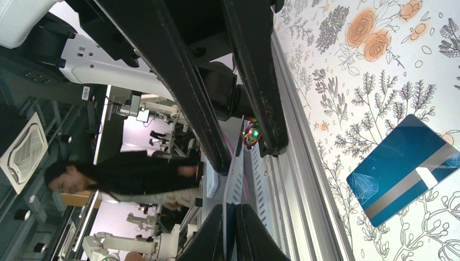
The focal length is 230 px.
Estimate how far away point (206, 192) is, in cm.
71.4
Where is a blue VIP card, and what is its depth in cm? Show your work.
Location: (414, 160)
Edges: (356, 197), (440, 137)
Size in the image = √((440 − 356)² + (197 − 137)²) = 103 px
True size ≈ 8.4 cm
Depth = focal length × true size ÷ size in the image = 230 × 8.4 ÷ 103 = 18.8 cm
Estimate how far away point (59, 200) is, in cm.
407.8
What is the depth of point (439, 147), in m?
0.164
